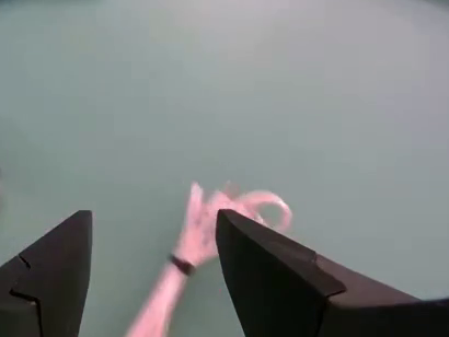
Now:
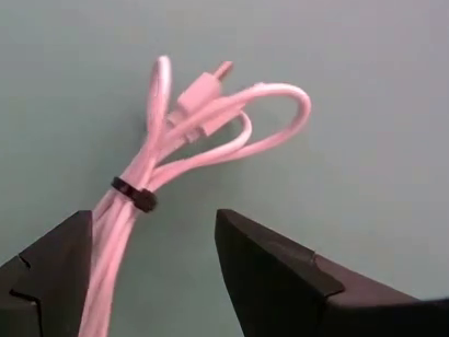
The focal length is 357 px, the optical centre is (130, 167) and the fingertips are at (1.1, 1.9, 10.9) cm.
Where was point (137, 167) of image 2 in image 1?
[180, 246]
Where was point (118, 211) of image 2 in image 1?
[168, 276]
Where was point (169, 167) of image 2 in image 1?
[200, 249]
